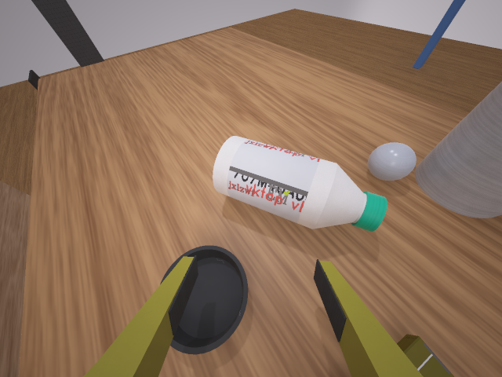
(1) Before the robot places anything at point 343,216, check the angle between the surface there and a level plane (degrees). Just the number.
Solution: 71
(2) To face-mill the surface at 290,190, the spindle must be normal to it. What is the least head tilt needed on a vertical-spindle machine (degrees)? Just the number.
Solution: 43
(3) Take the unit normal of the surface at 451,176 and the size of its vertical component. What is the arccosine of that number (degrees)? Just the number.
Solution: 88
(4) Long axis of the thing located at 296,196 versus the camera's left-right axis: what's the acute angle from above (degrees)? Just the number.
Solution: 26
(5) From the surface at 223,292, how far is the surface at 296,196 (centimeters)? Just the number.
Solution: 9.4
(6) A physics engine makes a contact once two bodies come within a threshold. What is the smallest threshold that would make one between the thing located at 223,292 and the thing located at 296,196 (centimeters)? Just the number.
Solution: 4.4
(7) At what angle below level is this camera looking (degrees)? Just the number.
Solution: 55
